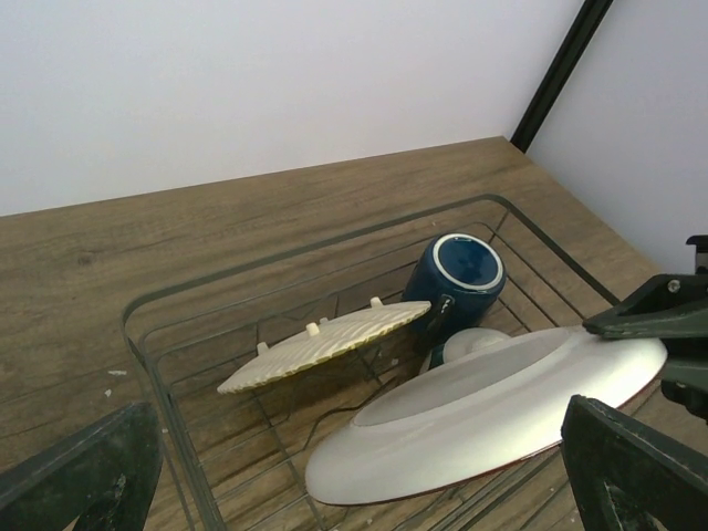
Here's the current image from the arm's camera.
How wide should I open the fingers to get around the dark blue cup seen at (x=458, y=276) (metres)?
0.081 m or so.
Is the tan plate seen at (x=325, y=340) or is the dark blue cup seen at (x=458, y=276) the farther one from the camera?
The dark blue cup sits farther back.
